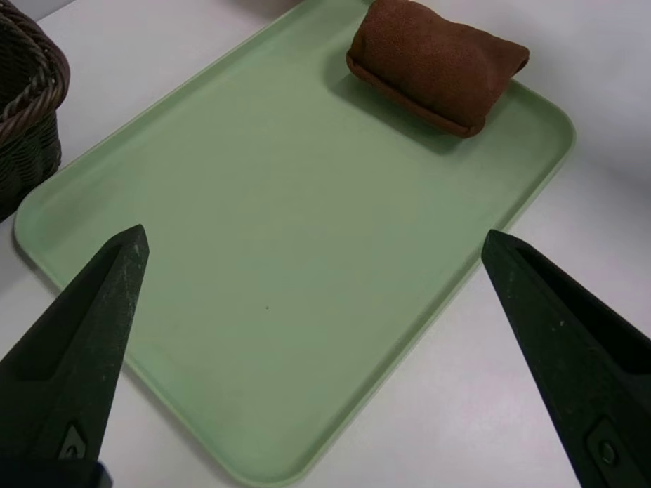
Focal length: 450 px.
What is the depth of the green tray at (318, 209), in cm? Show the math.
Physical span: about 27.1 cm
Edges: (166, 96), (430, 322)
Span in pixels = sqrt((430 - 166)^2 + (322 - 96)^2) = 348 px
Depth = focal length * physical span / span in pixels = 450 * 27.1 / 348 = 35.0 cm
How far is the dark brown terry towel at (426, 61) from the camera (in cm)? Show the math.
Physical span: about 11.7 cm
Edges: (358, 30), (499, 95)
Span in pixels = sqrt((499 - 358)^2 + (95 - 30)^2) = 155 px
Depth = focal length * physical span / span in pixels = 450 * 11.7 / 155 = 34.0 cm
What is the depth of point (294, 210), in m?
0.339
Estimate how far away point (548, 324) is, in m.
0.093
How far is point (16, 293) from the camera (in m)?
0.311
